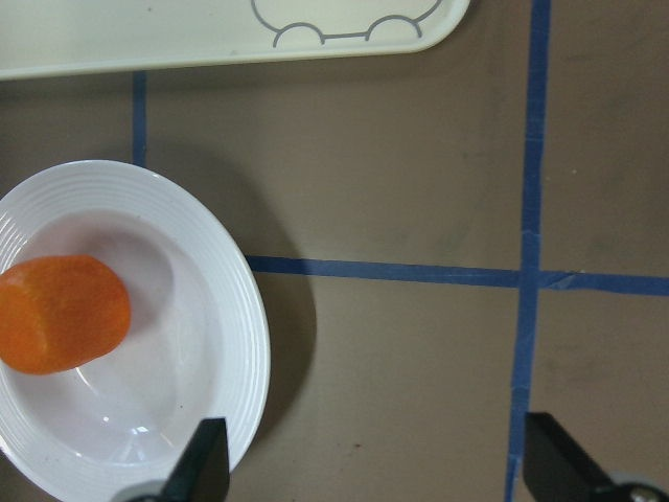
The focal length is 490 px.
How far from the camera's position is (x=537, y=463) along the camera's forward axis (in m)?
0.14

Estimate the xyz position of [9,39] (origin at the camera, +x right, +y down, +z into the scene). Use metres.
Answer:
(-0.222, -0.145, 0.328)

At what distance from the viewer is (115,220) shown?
0.965 feet

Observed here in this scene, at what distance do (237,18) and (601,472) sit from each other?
0.29m

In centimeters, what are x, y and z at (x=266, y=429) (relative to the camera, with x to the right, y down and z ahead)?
(-4.5, 11.2, 30.9)

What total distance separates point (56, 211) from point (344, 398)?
0.21 m

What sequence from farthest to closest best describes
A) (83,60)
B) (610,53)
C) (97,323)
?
(83,60), (97,323), (610,53)

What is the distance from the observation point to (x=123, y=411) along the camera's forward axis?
31.7 cm

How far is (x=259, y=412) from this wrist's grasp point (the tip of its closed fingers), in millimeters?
133

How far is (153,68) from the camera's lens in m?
0.30

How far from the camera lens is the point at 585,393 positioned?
0.869ft

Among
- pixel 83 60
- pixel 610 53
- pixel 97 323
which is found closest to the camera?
pixel 610 53

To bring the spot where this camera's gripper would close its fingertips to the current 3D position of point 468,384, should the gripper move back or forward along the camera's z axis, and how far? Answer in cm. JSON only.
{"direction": "forward", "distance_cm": 11.8}

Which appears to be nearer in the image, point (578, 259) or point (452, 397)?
point (578, 259)

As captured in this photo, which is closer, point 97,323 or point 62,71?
point 97,323

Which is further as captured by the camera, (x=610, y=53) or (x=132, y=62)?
(x=132, y=62)

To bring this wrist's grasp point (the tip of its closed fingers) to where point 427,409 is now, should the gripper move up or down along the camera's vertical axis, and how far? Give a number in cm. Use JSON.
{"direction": "down", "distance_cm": 3.5}

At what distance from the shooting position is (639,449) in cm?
26.1

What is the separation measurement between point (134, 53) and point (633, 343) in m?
0.34

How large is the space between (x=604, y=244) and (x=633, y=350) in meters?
0.06

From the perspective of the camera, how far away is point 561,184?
0.26m

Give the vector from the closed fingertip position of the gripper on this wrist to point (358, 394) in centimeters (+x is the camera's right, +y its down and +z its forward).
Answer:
(0.1, 2.8, 13.4)

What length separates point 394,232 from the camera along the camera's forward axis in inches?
11.08

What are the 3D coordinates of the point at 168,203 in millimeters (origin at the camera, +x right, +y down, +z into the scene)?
(-96, -28, 277)

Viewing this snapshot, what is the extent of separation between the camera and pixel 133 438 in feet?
1.03

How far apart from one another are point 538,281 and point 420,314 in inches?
2.64

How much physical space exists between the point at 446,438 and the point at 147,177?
0.23 meters
